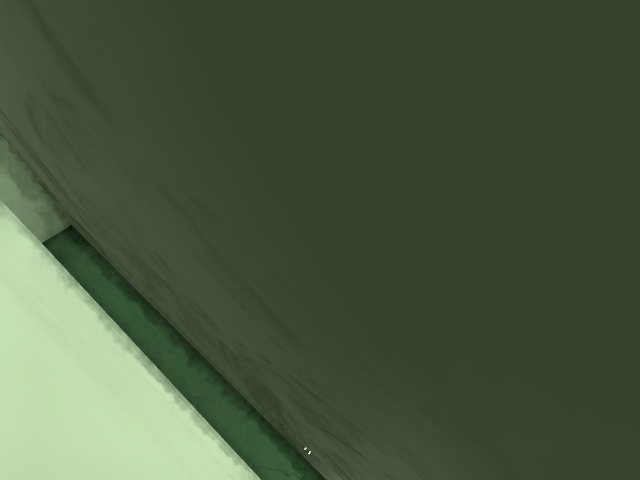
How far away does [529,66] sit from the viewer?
0.412 ft

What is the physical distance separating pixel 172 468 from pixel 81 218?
157.4 cm

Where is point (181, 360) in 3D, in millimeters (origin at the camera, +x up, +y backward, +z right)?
(-528, -1597, -607)

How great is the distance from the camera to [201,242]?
1.720ft

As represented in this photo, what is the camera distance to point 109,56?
0.343m

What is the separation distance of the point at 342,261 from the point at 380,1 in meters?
0.185

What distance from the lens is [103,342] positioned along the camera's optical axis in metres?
0.262

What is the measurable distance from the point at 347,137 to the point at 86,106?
1.472 feet

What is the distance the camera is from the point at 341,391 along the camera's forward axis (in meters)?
0.522

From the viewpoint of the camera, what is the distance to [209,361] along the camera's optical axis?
1.564 meters

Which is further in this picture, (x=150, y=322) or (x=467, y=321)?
(x=150, y=322)

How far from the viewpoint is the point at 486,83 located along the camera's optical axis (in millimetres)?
138

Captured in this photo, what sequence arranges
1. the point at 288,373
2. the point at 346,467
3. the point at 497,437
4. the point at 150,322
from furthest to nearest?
the point at 150,322 > the point at 346,467 > the point at 288,373 > the point at 497,437

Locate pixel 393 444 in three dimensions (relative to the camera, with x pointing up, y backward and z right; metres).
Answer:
(-0.289, -0.514, 0.104)

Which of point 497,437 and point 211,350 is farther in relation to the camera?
point 211,350

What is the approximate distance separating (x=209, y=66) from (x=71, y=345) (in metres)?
0.195

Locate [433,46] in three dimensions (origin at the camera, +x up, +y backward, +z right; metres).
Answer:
(0.076, -0.143, 0.044)

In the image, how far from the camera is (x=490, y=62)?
0.436ft

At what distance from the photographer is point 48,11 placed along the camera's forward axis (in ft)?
1.223

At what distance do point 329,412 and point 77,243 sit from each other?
178.9cm

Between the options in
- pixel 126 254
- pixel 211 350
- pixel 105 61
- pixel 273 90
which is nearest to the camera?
pixel 273 90

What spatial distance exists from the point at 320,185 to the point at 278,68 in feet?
0.253

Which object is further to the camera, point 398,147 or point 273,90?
point 273,90
